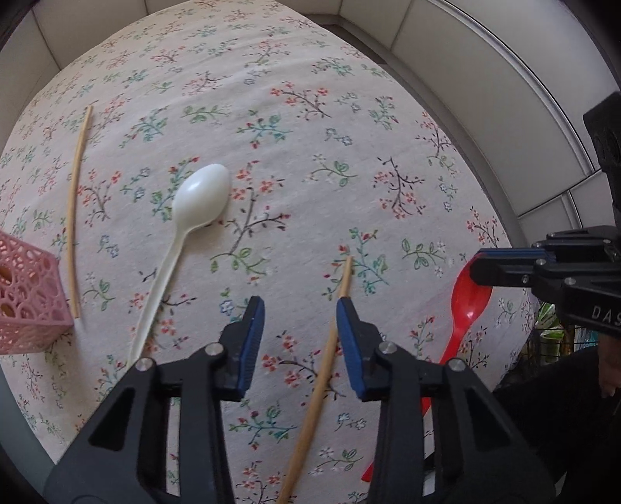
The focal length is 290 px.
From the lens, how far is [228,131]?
0.172 meters

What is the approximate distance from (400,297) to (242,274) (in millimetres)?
108

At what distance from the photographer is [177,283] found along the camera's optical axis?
139mm

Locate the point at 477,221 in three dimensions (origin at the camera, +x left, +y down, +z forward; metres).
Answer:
(-0.168, -0.021, 0.181)

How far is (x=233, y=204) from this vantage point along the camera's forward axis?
0.515 ft

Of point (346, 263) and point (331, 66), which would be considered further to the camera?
point (331, 66)

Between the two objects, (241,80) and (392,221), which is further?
(241,80)

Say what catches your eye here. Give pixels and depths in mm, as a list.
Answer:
- bench (349, 97): 198 mm
- white plastic spoon (184, 230): 142 mm
- red plastic spoon (464, 306): 124 mm
- loose chopstick (330, 349): 138 mm

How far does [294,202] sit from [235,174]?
0.048 metres

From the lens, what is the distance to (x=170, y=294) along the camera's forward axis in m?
0.136

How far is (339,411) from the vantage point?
0.425 feet

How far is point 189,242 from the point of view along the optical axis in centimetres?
14.7

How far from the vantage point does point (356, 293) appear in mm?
152

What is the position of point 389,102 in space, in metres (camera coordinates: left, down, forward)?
(-0.093, -0.145, 0.204)

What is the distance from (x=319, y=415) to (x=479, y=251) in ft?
0.478

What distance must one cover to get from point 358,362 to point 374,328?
1.9 cm

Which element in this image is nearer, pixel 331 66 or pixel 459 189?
pixel 459 189

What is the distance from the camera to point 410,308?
15.3cm
